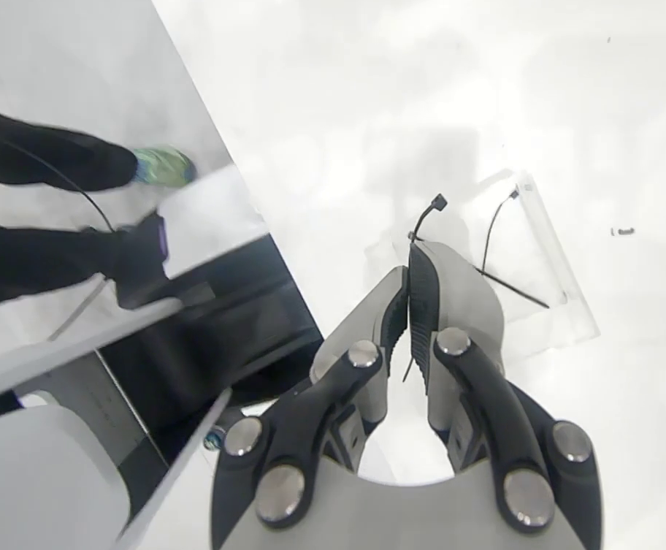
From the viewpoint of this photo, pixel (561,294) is eighteen centimetres away.
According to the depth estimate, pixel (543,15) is fifteen centimetres from the camera.
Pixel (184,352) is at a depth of sixty-eight centimetres.
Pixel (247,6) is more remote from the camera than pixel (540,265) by three centimetres.
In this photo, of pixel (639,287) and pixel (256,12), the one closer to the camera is pixel (639,287).
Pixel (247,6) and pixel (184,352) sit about fifty-nine centimetres from each other.
